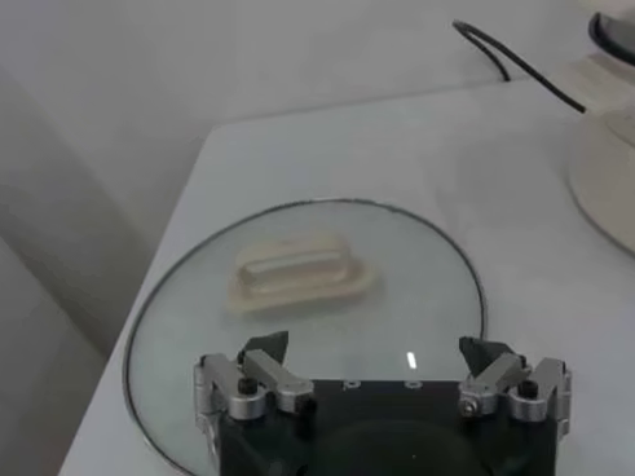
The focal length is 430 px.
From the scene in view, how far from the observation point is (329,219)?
1.326 feet

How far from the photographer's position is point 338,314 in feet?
1.037

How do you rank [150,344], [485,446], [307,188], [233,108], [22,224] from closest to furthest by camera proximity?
[485,446] → [150,344] → [307,188] → [233,108] → [22,224]

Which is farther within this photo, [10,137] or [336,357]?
[10,137]

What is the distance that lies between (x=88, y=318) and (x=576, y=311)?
0.850 metres

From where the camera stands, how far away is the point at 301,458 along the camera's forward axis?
13.0 cm

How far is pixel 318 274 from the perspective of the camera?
31.0 centimetres

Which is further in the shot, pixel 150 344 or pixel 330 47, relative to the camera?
pixel 330 47

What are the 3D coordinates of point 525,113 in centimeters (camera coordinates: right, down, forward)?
(26.0, -15.5, 50.9)

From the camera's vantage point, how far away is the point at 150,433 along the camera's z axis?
0.891 feet

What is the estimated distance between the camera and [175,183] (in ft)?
2.226

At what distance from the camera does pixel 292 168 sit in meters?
0.503

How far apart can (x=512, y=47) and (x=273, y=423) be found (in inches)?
23.97

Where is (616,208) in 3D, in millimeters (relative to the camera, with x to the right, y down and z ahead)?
(228, -22, 304)

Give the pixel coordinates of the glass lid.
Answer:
[325,246]

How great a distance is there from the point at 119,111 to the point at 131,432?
46.8cm

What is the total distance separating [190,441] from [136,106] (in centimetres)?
48.8

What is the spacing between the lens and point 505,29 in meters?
0.555
